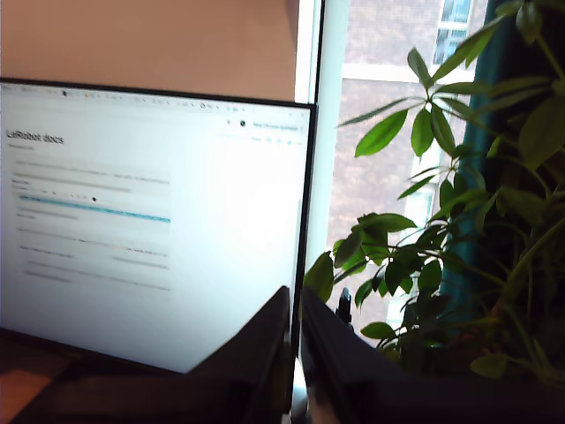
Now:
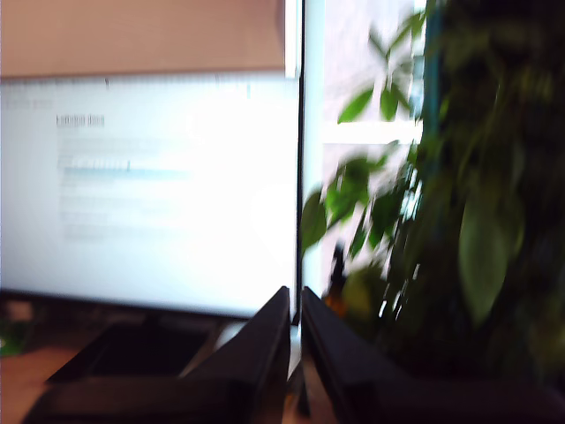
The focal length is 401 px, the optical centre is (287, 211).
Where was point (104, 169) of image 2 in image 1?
[66, 201]
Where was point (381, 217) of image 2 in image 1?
[401, 272]
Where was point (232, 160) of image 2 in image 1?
[222, 207]
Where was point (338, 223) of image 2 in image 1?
[347, 278]
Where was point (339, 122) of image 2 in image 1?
[358, 148]
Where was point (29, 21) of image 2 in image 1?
out of view
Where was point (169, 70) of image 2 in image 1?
[144, 85]
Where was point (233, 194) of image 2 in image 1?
[222, 248]
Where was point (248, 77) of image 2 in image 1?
[245, 105]
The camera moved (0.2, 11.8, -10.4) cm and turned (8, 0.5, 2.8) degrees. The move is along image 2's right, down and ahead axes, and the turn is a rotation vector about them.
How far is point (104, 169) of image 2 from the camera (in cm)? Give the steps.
Same point in image 1: (66, 201)
Lens distortion: small
With the camera's turn undone = (66, 201) rotated by (-8, -0.5, -2.8) degrees = (61, 268)
Parallax in y = 268 - 169 = 99 px
Pixels from centre = 268 - 211 = 57 px
Depth = (focal length * move down - pixels from centre * move ahead) / parallax = (401 * 11.8 - 57 * (-10.4)) / 99 = (4731.8 - (-592.8)) / 99 = 5324.6 / 99 = 53.8 cm
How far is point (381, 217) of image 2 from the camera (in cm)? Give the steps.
Same point in image 1: (401, 272)
Lens distortion: small
With the camera's turn undone = (401, 272) rotated by (-8, -0.5, -2.8) degrees = (405, 325)
Parallax in y = 325 - 217 = 108 px
Pixels from centre = 325 - 211 = 114 px
Depth = (focal length * move down - pixels from centre * move ahead) / parallax = (401 * 11.8 - 114 * (-10.4)) / 108 = (4731.8 - (-1185.6)) / 108 = 5917.4 / 108 = 54.8 cm
